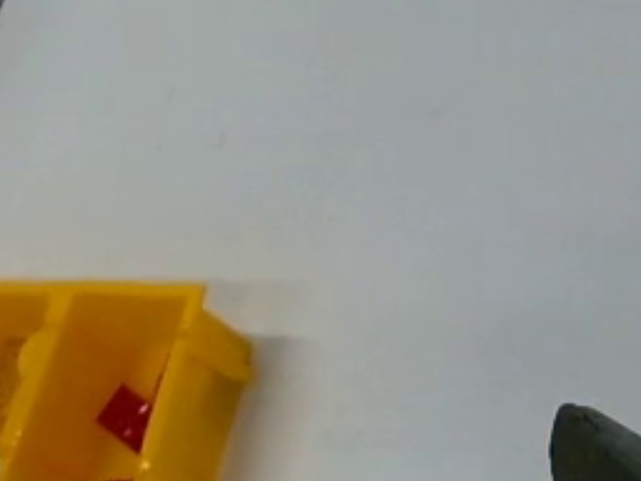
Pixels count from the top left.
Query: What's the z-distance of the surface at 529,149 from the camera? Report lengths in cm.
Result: Approximately 62.5 cm.
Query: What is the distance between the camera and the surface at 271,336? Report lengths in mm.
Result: Somewhere near 653 mm.
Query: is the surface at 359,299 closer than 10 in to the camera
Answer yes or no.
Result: no
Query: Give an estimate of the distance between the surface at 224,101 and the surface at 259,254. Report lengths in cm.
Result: Best guess: 16.1 cm.
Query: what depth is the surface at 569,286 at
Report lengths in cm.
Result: Maybe 56.2 cm.
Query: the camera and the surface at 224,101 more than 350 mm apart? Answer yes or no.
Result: yes
